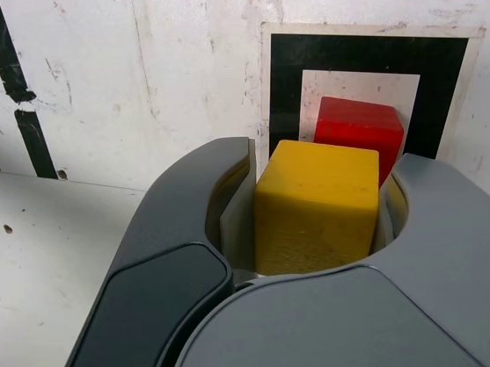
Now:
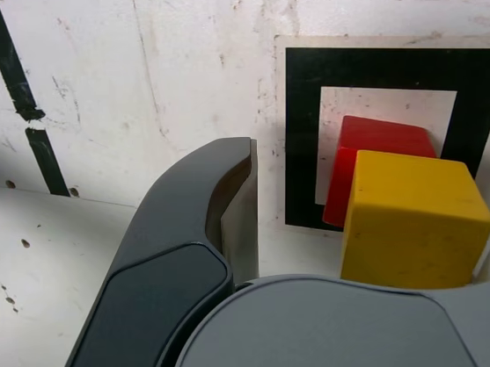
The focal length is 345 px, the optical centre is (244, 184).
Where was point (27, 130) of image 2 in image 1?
[17, 112]
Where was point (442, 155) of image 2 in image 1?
[409, 131]
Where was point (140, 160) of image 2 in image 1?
[130, 141]
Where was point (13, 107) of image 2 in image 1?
[3, 89]
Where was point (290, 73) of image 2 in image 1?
[275, 57]
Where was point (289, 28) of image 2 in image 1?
[275, 16]
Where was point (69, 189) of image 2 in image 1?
[58, 171]
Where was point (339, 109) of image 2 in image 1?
[318, 90]
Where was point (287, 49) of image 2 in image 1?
[272, 35]
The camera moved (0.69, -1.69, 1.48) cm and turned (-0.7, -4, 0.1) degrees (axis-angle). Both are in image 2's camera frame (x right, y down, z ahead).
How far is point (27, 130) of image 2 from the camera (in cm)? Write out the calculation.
Match in image 1: (17, 112)
Lens distortion: small
Corrected for the turn = (17, 112) rotated by (0.7, 4, -0.1) degrees = (49, 111)
Disparity in x = 49 - 27 = 22 px
Pixels from centre = 49 - 244 = -195 px
Depth = (focal length × move right - pixels from centre × move ahead) / disparity = (345 × 0.69 - (-195) × 1.48) / 22 = (238.05 - (-288.6)) / 22 = 526.65 / 22 = 23.9 cm
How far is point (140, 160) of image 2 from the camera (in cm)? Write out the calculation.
Match in image 1: (130, 141)
Lens distortion: small
Corrected for the turn = (130, 141) rotated by (0.7, 4, -0.1) degrees = (156, 138)
Disparity in y = 138 - 160 = -22 px
Pixels from centre = 138 - 184 = -46 px
Depth = (focal length × move down - pixels from centre × move ahead) / disparity = (345 × (-1.69) - (-46) × 1.48) / (-22) = (-583.05 - (-68.08)) / (-22) = -514.97 / (-22) = 23.4 cm
